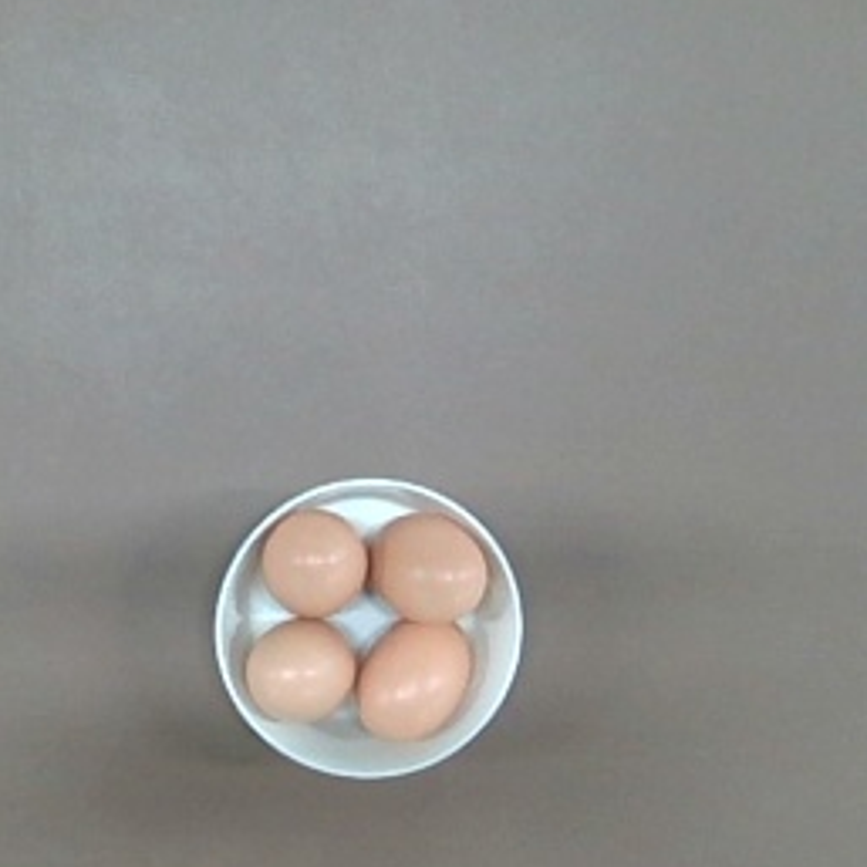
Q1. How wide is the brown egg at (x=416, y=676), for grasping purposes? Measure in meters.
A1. Somewhere near 0.042 metres.

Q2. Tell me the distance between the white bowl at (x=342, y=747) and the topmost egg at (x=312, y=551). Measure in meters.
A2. It's about 0.084 metres.

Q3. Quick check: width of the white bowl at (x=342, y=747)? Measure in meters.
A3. About 0.121 metres across.

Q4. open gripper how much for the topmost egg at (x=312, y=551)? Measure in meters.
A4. Approximately 0.040 metres.

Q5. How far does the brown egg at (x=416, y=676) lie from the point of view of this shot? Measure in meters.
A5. 0.507 metres or so.

